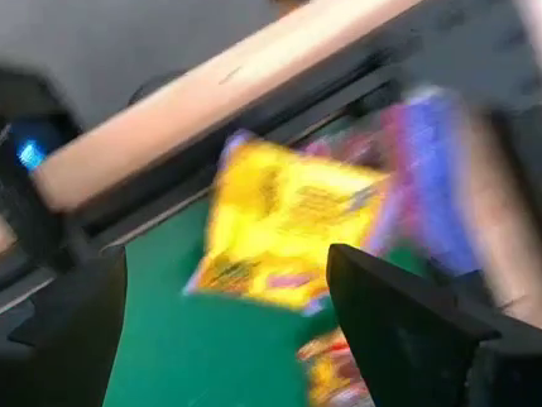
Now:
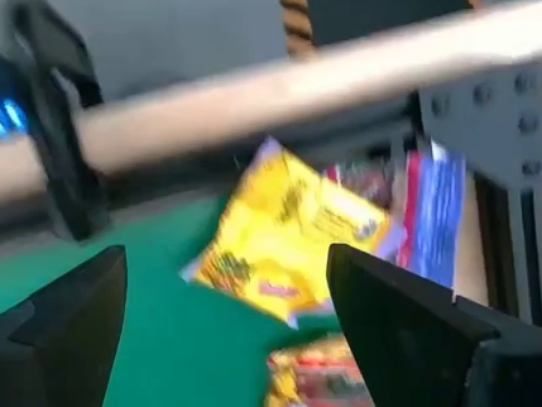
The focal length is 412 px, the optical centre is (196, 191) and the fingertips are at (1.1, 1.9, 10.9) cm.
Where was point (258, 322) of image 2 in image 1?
[279, 316]
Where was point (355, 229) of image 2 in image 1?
[349, 199]
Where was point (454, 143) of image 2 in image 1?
[438, 79]
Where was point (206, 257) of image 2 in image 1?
[204, 265]
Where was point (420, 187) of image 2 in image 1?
[409, 136]
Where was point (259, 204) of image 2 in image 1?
[242, 199]
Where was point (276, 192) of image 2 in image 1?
[255, 184]
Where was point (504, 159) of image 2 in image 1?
[498, 82]
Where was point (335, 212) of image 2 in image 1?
[323, 188]
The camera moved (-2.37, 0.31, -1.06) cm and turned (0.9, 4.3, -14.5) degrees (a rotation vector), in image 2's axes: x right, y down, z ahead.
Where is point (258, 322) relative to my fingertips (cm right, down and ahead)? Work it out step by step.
In image 1: (279, 316)
Lens distortion: small
Without the rotation = (279, 316) rotated by (-0.9, -4.3, 14.5) degrees = (213, 335)
Parallax in x = 213 - 258 = -45 px
Pixels from centre = 213 - 196 = 17 px
Depth = (focal length × move right - pixels from centre × move ahead) / parallax = (412 × (-2.37) - 17 × (-1.06)) / (-45) = (-976.44 - (-18.02)) / (-45) = -958.42 / (-45) = 21.3 cm
Right of the camera = (x - centre x) × depth / focal length = (258 - 196) × 21.3 / 412 = 3.2 cm
Down from the camera = (y - centre y) × depth / focal length = (322 - 191) × 21.3 / 412 = 6.8 cm
Offset = (right, down, depth) - fingertips = (3.2, 6.8, 21.3) - (1.1, 1.9, 10.9) = (2.1, 4.9, 10.4) cm
Between the fingers? no
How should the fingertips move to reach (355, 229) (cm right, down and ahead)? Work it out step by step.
In image 1: (349, 199)
Lens distortion: small
Without the rotation = (349, 199) rotated by (-0.9, -4.3, 14.5) degrees = (308, 238)
Parallax in x = 308 - 355 = -47 px
Pixels from centre = 308 - 196 = 112 px
Depth = (focal length × move right - pixels from centre × move ahead) / parallax = (412 × (-2.37) - 112 × (-1.06)) / (-47) = (-976.44 - (-118.72)) / (-47) = -857.72 / (-47) = 18.2 cm
Right of the camera = (x - centre x) × depth / focal length = (355 - 196) × 18.2 / 412 = 7.0 cm
Down from the camera = (y - centre y) × depth / focal length = (229 - 191) × 18.2 / 412 = 1.7 cm
Offset = (right, down, depth) - fingertips = (7.0, 1.7, 18.2) - (1.1, 1.9, 10.9) = (5.9, -0.2, 7.3) cm
Between the fingers? no
